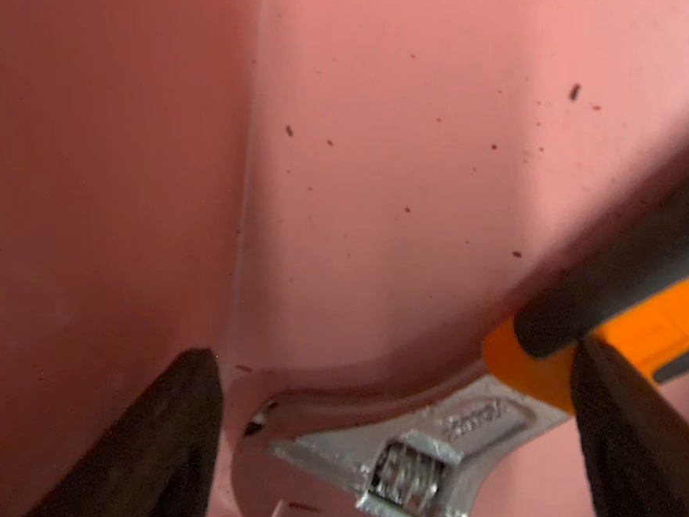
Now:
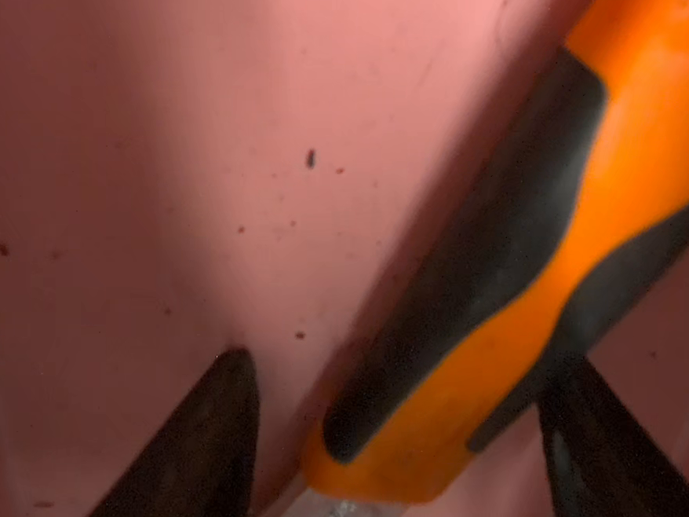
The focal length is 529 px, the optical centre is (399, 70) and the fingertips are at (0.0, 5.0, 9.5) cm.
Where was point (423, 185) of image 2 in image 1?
[668, 135]
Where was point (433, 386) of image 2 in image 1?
[648, 310]
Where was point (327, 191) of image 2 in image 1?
[580, 125]
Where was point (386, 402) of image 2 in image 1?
[595, 314]
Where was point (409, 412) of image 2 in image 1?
[615, 327]
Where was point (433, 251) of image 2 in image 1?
[673, 196]
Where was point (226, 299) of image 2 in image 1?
[463, 206]
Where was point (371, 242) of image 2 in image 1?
[606, 178]
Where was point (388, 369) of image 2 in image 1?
[606, 286]
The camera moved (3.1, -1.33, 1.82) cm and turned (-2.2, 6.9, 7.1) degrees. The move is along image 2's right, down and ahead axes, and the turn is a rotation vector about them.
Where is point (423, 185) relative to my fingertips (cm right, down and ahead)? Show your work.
Match in image 1: (668, 135)
Lens distortion: small
Corrected for the turn = (668, 135) rotated by (2.2, -6.9, -7.1) degrees = (596, 84)
Parallax in x = 596 − 423 = 173 px
Pixels from centre = 596 − 399 = 197 px
Depth = (focal length × move right − pixels from centre × move ahead) / parallax = (529 × 3.1 − 197 × 1.82) / 173 = (1639.9 − 358.54) / 173 = 1281.36 / 173 = 7.4 cm
Right of the camera = (x − centre x) × depth / focal length = (423 − 399) × 7.4 / 529 = 0.3 cm
Down from the camera = (y − centre y) × depth / focal length = (185 − 70) × 7.4 / 529 = 1.6 cm
From the fingertips = (right, down, depth) − fingertips = (0.3, 1.6, 7.4) − (0.0, 5.0, 9.5) = (0.3, -3.4, -2.1) cm
Would closing now pinch that exact spot? no
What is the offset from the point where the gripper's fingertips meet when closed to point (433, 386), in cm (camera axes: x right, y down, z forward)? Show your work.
Match in image 1: (648, 310)
Lens distortion: small
Corrected for the turn = (648, 310) rotated by (2.2, -6.9, -7.1) degrees = (595, 248)
Parallax in x = 595 − 433 = 162 px
Pixels from centre = 595 − 399 = 196 px
Depth = (focal length × move right − pixels from centre × move ahead) / parallax = (529 × 3.1 − 196 × 1.82) / 162 = (1639.9 − 356.72) / 162 = 1283.18 / 162 = 7.9 cm
Right of the camera ≈ 0.5 cm
Down from the camera ≈ 4.4 cm
From the fingertips = (right, down, depth) − fingertips = (0.5, 4.4, 7.9) − (0.0, 5.0, 9.5) = (0.5, -0.6, -1.6) cm
Would closing now pinch that exact spot? maybe
